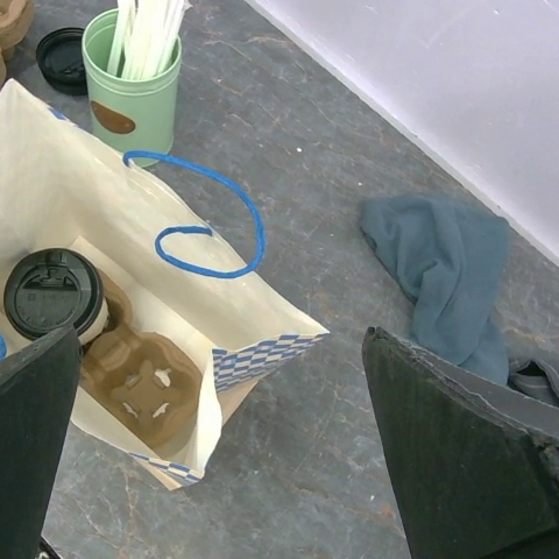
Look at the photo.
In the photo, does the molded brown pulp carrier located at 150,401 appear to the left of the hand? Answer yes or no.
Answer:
Yes.
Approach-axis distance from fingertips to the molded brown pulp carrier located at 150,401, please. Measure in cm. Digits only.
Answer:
16.4
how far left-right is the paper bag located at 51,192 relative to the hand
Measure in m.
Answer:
left by 0.152
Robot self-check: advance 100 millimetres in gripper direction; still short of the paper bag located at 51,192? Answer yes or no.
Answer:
Yes.
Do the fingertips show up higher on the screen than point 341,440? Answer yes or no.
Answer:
Yes.
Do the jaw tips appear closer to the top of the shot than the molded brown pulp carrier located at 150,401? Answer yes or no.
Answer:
Yes.
